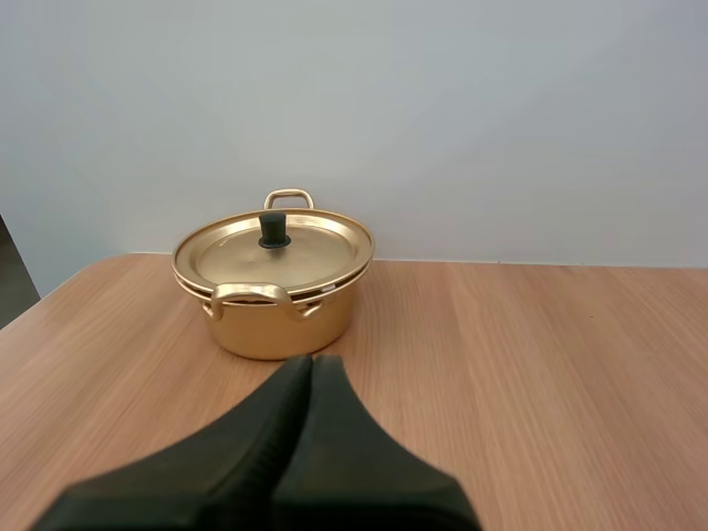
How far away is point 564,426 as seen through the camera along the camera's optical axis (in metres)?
0.29

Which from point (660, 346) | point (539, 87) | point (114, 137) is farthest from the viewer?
point (114, 137)

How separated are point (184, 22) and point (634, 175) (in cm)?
47.1

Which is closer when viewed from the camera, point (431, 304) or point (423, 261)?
point (431, 304)

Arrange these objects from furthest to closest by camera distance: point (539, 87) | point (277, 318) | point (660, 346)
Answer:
point (539, 87) > point (660, 346) > point (277, 318)

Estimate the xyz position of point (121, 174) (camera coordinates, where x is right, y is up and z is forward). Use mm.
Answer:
(-270, 101, 478)

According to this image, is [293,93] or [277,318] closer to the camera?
[277,318]

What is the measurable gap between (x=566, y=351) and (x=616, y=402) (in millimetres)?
59

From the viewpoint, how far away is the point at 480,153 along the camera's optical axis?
0.44 meters

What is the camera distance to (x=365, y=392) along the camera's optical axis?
32.1 cm

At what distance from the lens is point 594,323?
0.39 m

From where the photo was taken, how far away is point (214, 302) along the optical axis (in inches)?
11.61

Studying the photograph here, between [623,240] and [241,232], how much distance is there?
41.5 cm

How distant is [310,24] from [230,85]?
9.8 cm

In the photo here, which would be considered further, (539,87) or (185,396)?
(539,87)

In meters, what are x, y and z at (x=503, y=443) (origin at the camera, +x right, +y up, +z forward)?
(0.093, -0.117, 0.279)

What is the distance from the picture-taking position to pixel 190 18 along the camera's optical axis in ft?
1.29

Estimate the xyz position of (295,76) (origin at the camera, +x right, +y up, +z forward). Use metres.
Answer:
(-0.064, 0.182, 0.415)

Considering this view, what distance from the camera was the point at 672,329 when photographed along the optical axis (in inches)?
15.12

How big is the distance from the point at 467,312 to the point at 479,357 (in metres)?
0.07

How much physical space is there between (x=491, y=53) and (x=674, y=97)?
0.18 meters

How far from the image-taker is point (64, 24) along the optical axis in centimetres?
40.3

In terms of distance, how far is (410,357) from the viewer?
0.35m
